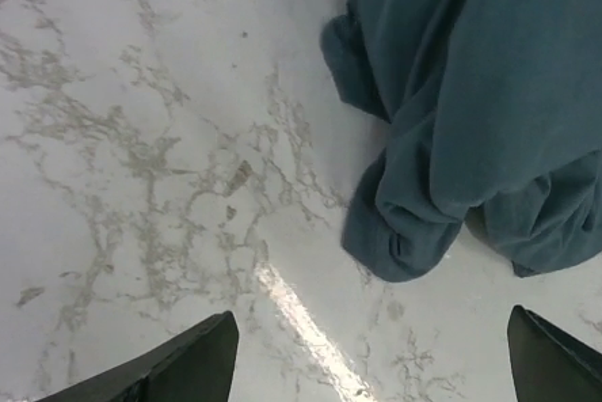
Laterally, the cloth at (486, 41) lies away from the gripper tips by 6cm to the right.
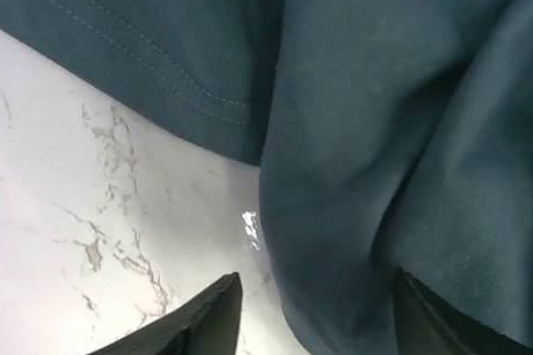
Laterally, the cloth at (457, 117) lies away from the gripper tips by 4cm to the right.
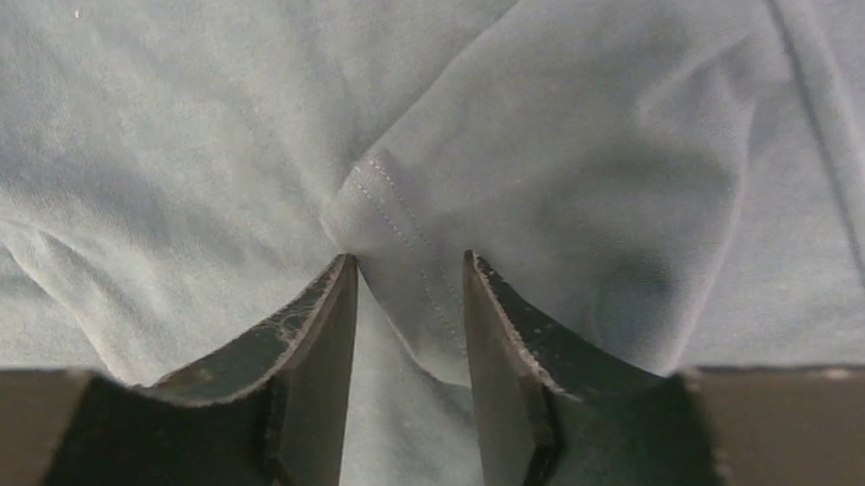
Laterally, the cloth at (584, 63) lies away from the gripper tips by 4cm to the right.
